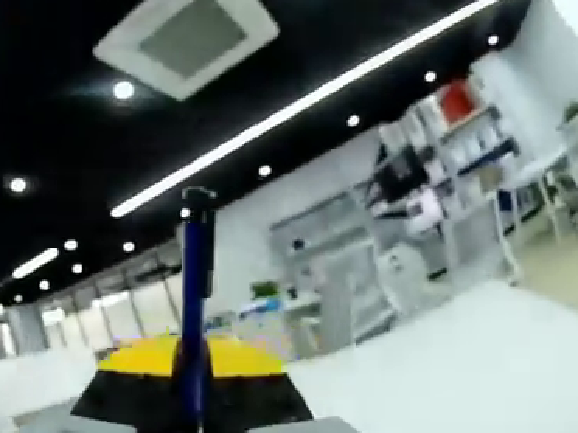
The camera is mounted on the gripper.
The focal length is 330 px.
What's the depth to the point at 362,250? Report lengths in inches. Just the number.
71.1

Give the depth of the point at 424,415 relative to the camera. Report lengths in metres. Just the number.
0.368

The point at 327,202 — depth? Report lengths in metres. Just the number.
5.142

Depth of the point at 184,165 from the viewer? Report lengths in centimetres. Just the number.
369.2

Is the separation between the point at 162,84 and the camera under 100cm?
no

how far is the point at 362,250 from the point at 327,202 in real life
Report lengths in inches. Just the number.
132.4

